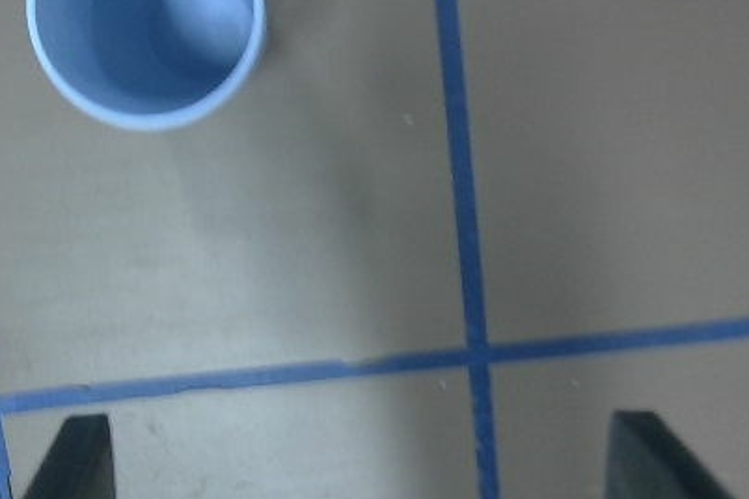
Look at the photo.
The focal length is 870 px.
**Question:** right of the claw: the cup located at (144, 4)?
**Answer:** no

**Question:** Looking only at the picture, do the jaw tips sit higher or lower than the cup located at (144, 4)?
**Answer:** lower

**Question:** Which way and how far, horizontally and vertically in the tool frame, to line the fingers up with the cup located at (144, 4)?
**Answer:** 8.6 cm left, 8.8 cm up

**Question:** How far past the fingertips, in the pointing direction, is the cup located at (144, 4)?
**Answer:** 25.3 cm

